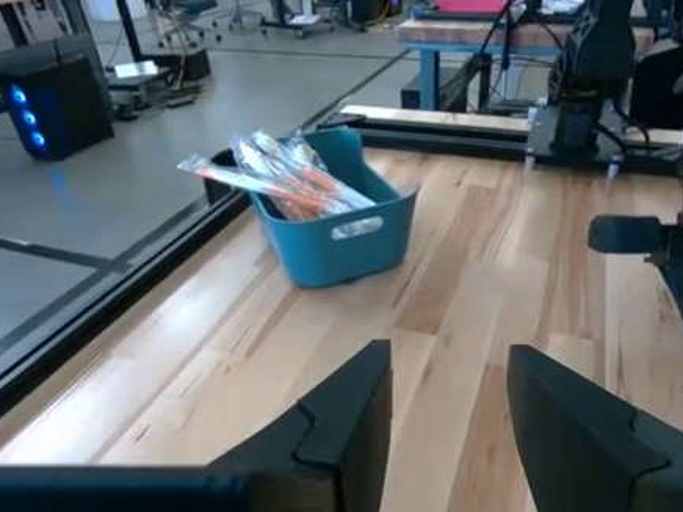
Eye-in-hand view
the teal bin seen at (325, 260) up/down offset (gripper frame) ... 79 millimeters down.
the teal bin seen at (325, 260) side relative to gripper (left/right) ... Left.
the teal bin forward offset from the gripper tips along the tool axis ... 339 millimeters.
